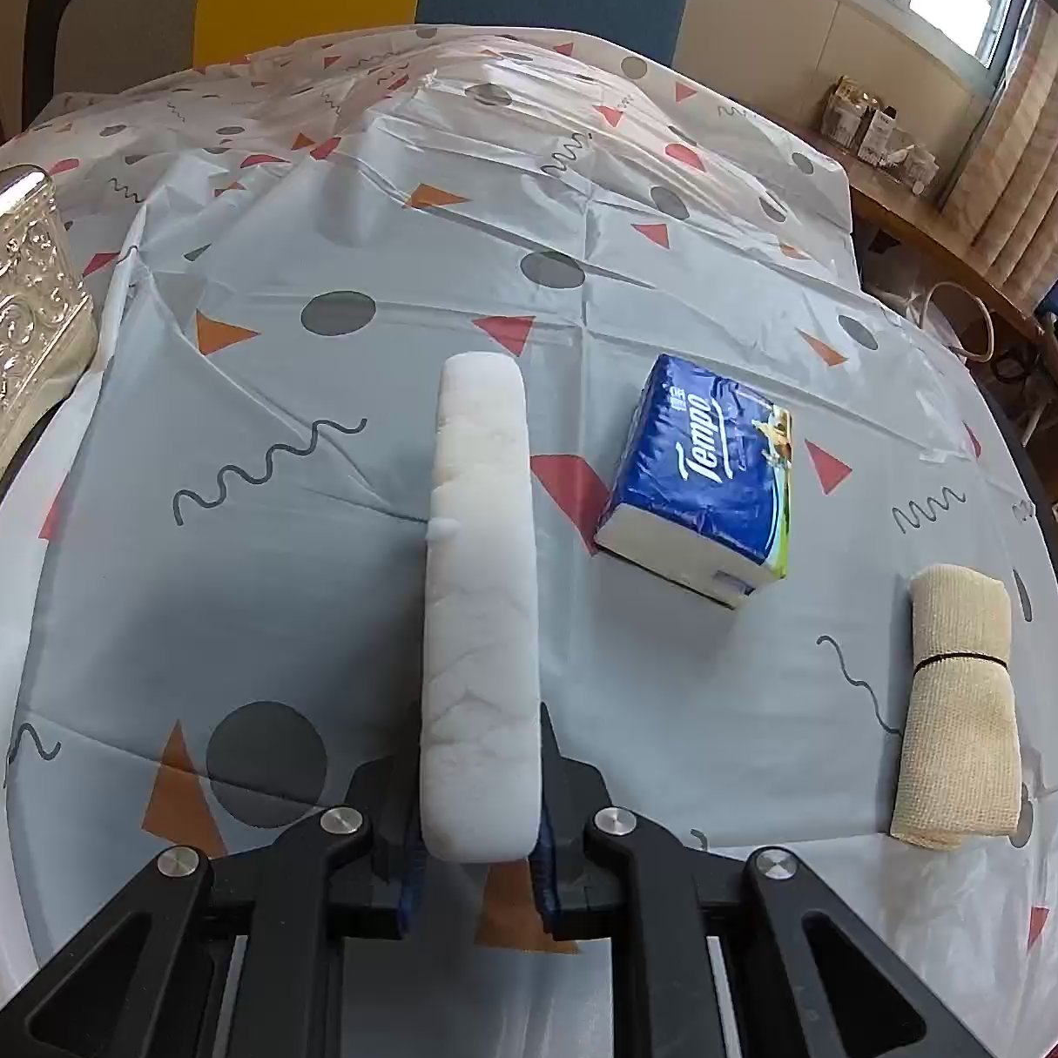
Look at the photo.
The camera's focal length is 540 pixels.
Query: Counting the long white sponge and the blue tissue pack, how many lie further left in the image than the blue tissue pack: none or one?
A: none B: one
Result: B: one
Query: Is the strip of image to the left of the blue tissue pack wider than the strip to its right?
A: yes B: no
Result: A: yes
